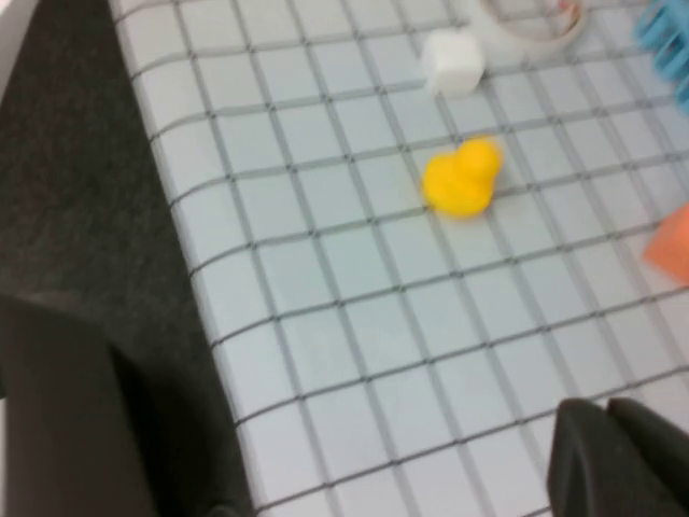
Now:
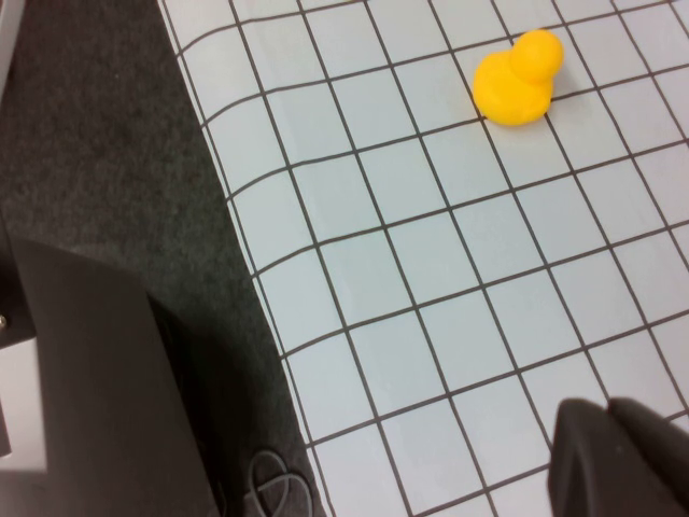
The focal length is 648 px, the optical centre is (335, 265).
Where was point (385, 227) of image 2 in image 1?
[342, 303]
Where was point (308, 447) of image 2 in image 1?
[261, 510]
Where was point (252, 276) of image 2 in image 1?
[213, 344]
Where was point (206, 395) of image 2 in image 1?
[161, 449]
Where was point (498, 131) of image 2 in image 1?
[445, 221]
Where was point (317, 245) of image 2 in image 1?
[277, 317]
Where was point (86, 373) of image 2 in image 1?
[44, 426]
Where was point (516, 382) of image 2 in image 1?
[454, 453]
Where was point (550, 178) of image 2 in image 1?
[489, 265]
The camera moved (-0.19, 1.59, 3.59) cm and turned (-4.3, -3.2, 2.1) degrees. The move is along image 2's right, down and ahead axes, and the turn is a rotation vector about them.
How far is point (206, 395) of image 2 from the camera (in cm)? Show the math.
Same point in image 1: (161, 449)
Lens distortion: small
With the camera's turn undone = (161, 449) rotated by (4.3, 3.2, -2.1) degrees = (208, 401)
Disparity in y = 401 − 395 = 6 px, too small to triangulate
Estimated depth ≈ 114.1 cm
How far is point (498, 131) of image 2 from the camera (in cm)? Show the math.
Same point in image 1: (445, 221)
Lens distortion: small
With the camera's turn undone = (445, 221) rotated by (4.3, 3.2, -2.1) degrees = (481, 166)
Disparity in y = 166 − 131 = 35 px
Pixels from centre = 166 − 265 = -99 px
Depth = (focal length × move down − pixels from centre × move ahead) ÷ disparity = (648 × 1.59 − (-99) × 3.59) ÷ 35 = (1030.32 − (-355.41)) ÷ 35 = 1385.73 ÷ 35 = 39.6 cm
